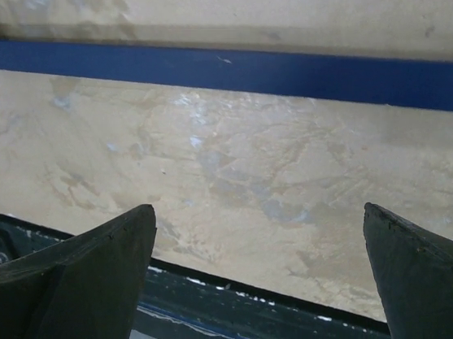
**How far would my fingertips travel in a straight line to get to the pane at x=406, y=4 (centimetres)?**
10.8 cm

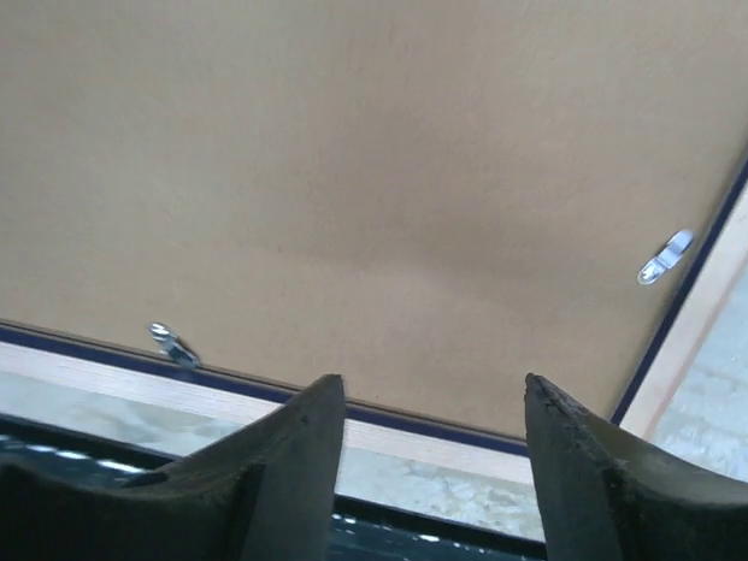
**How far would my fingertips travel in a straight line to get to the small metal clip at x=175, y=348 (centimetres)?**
13.4 cm

